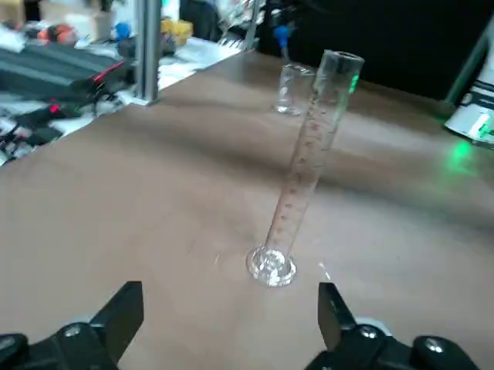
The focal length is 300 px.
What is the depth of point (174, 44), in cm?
132.3
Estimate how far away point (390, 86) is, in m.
1.677
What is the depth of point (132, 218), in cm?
37.9
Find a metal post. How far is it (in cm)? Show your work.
Pixel: (147, 47)
Edges: (136, 52), (159, 52)
Span in the image = 159 - 136 = 23 px
True span ≈ 4.9 cm
Depth = focal length * true span / span in the image = 300 * 4.9 / 23 = 63.9 cm
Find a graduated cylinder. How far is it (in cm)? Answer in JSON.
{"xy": [303, 173], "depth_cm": 27.6}
